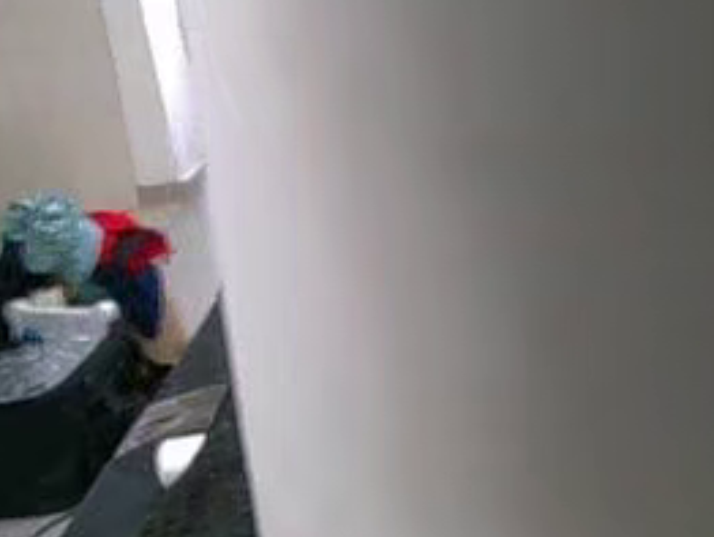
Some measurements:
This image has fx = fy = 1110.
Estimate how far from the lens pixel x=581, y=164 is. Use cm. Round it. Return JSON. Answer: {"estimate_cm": 4}
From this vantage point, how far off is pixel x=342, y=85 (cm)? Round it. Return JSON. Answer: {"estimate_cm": 4}
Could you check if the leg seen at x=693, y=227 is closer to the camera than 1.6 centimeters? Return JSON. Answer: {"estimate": false}
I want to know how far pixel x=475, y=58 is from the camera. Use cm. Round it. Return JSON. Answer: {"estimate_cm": 4}
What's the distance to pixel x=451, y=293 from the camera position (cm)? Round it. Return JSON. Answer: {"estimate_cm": 4}
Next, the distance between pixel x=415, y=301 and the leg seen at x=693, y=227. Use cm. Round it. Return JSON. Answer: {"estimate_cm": 1}
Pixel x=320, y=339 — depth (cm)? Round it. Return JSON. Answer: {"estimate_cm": 5}
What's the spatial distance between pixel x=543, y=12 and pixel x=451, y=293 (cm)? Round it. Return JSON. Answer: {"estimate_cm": 1}
